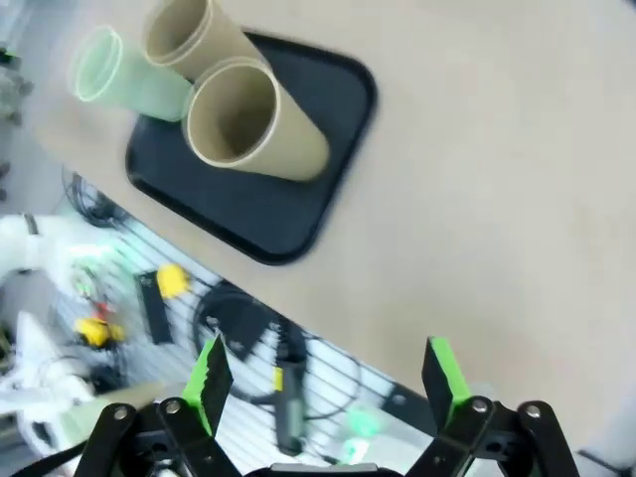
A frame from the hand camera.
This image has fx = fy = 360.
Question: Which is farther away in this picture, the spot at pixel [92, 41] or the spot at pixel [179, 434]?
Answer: spot at pixel [92, 41]

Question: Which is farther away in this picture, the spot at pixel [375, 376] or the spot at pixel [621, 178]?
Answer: spot at pixel [375, 376]

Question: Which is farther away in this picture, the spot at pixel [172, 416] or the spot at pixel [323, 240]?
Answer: spot at pixel [323, 240]

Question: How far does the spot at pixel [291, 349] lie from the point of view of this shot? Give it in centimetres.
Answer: 55.7

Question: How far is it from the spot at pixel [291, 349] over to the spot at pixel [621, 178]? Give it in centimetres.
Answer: 52.1

